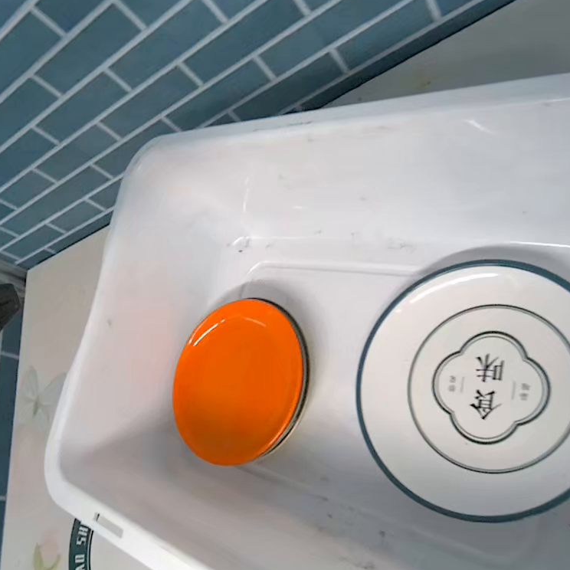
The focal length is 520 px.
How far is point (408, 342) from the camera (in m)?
0.434
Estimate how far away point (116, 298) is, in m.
0.465
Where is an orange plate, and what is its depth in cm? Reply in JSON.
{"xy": [244, 361], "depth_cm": 49.9}
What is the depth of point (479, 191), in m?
0.378
